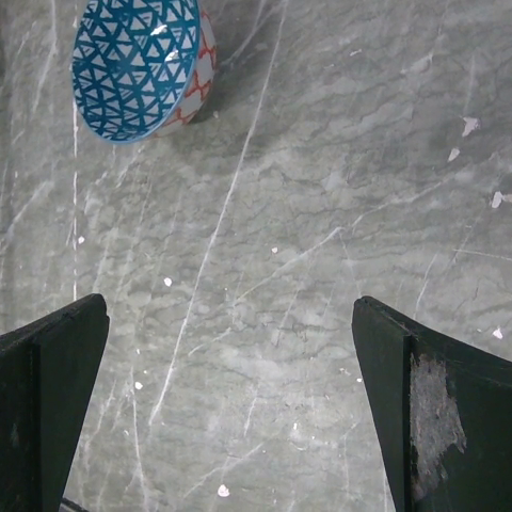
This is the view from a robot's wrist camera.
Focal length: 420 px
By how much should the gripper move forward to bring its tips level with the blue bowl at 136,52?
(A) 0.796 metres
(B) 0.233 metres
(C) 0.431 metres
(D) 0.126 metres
(B)
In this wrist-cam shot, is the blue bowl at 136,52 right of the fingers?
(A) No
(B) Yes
(A)
